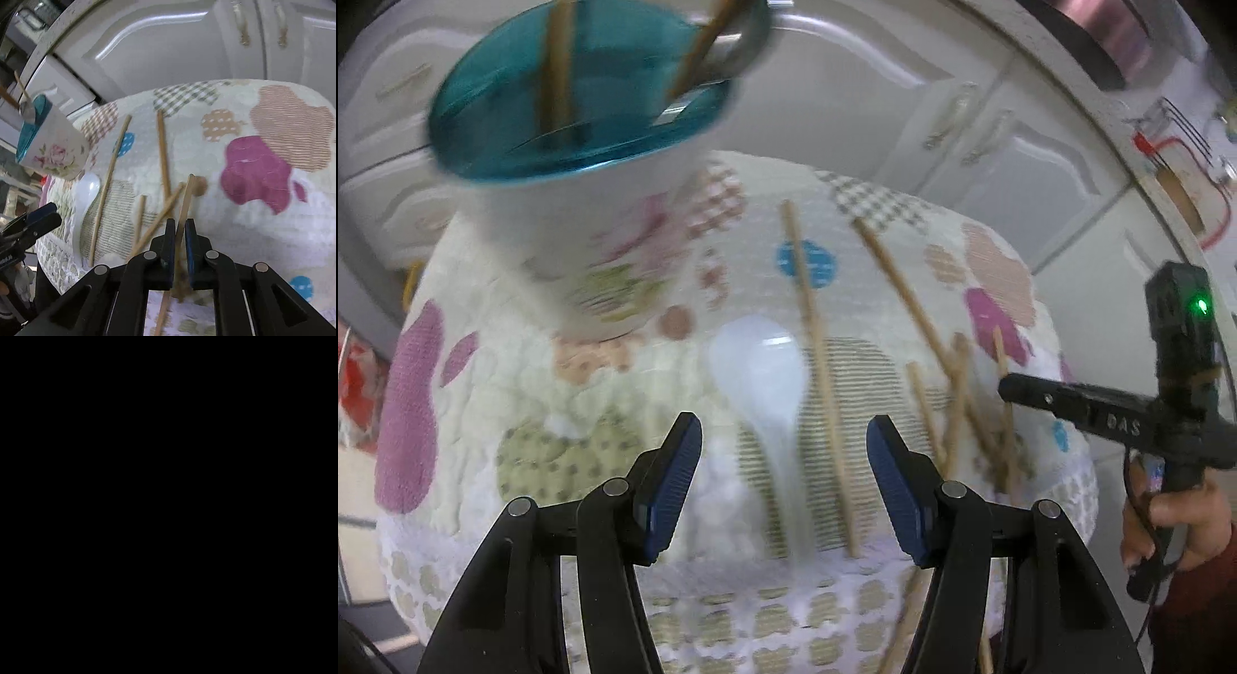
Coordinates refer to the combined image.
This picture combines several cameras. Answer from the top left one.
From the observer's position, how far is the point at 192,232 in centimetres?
9.8

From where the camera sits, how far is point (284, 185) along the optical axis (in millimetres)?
118

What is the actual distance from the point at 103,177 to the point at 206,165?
148 millimetres

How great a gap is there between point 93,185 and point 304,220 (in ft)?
0.86

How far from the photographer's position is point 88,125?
12.50 inches

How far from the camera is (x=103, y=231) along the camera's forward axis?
180 millimetres

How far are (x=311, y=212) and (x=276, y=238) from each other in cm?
4.3

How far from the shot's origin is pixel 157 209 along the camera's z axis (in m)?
0.16

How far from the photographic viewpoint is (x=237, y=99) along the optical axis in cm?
18.0

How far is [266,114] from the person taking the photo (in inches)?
6.12

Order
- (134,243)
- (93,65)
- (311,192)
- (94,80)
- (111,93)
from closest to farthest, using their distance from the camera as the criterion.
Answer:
(311,192), (134,243), (93,65), (94,80), (111,93)

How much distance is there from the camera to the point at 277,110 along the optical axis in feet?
0.49

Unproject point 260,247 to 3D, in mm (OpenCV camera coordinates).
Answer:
(78, 66, 105)

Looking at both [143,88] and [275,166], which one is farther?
[143,88]

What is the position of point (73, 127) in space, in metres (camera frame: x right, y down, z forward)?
(-0.169, -0.076, 0.244)

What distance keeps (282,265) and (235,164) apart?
10.7cm

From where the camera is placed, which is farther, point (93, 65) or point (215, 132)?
point (93, 65)
